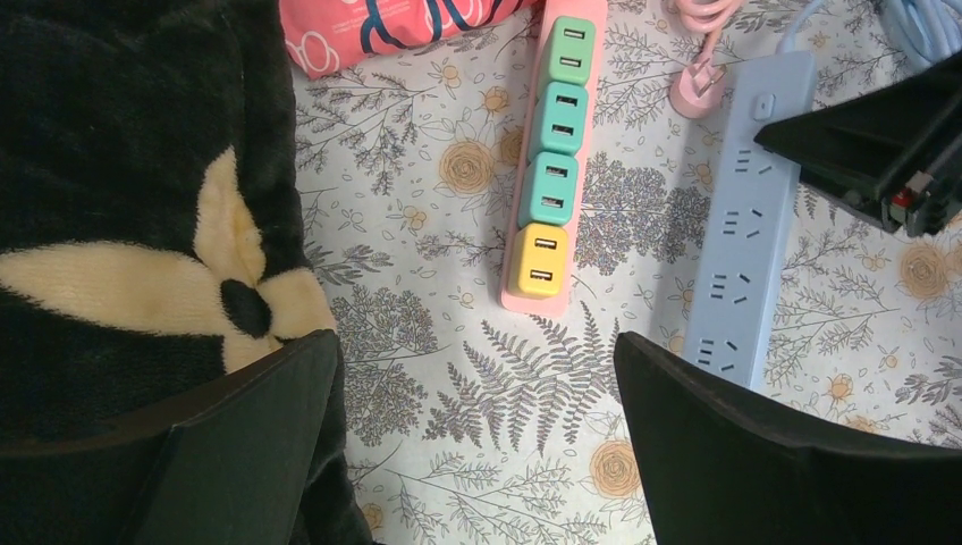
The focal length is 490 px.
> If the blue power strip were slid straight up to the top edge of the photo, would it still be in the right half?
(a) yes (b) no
a
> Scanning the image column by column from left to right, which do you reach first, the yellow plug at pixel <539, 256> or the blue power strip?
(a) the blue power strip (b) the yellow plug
b
